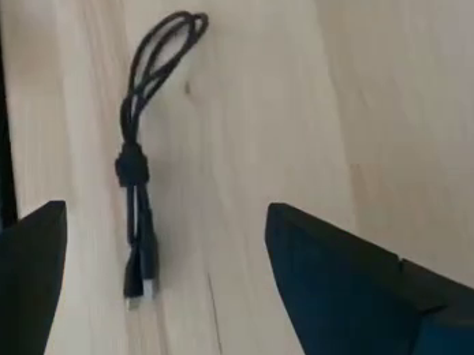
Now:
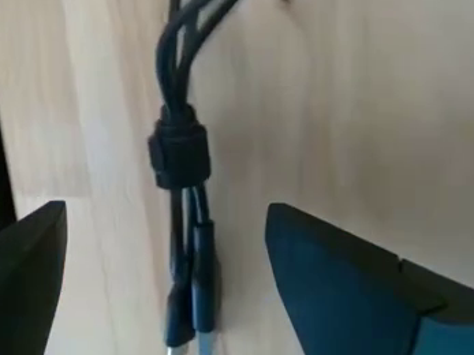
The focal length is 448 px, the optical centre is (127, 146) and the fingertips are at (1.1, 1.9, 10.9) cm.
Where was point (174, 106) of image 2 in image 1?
[129, 142]
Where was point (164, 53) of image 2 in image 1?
[124, 110]
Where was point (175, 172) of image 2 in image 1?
[130, 177]
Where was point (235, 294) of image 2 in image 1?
[168, 265]
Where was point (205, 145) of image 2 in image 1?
[145, 168]
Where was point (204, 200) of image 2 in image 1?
[146, 197]
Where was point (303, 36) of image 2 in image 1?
[196, 108]
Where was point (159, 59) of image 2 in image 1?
[120, 119]
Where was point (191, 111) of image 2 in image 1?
[139, 147]
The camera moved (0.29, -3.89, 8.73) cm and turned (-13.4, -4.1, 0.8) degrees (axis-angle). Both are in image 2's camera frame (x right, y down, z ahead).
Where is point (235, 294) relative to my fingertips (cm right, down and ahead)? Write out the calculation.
In image 1: (168, 265)
Lens distortion: small
Without the rotation = (168, 265) rotated by (13.4, 4.1, -0.8) degrees = (200, 157)
Parallax in y = 157 − 294 = -137 px
Pixels from centre = 157 − 146 = 11 px
Depth = (focal length × move down − pixels from centre × move ahead) ÷ parallax = (448 × (-3.89) − 11 × 8.73) ÷ (-137) = (-1742.72 − 96.03) ÷ (-137) = -1838.75 ÷ (-137) = 13.4 cm
Right of the camera = (x − centre x) × depth ÷ focal length = (235 − 127) × 13.4 ÷ 448 = 3.2 cm
Down from the camera = (y − centre y) × depth ÷ focal length = (294 − 146) × 13.4 ÷ 448 = 4.4 cm
Offset = (right, down, depth) − fingertips = (3.2, 4.4, 13.4) − (1.1, 1.9, 10.9) = (2.1, 2.5, 2.5) cm
Between the fingers? no
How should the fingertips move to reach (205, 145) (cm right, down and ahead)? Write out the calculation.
In image 1: (145, 168)
Lens distortion: small
Without the rotation = (145, 168) rotated by (13.4, 4.1, -0.8) degrees = (178, 62)
Parallax in y = 62 − 145 = -83 px
Pixels from centre = 62 − 146 = -84 px
Depth = (focal length × move down − pixels from centre × move ahead) ÷ parallax = (448 × (-3.89) − (-84) × 8.73) ÷ (-83) = (-1742.72 − (-733.32)) ÷ (-83) = -1009.4 ÷ (-83) = 12.2 cm
Right of the camera = (x − centre x) × depth ÷ focal length = (205 − 127) × 12.2 ÷ 448 = 2.1 cm
Down from the camera = (y − centre y) × depth ÷ focal length = (145 − 146) × 12.2 ÷ 448 = 0.0 cm
Offset = (right, down, depth) − fingertips = (2.1, 0.0, 12.2) − (1.1, 1.9, 10.9) = (1.0, -1.9, 1.3) cm
Between the fingers? no
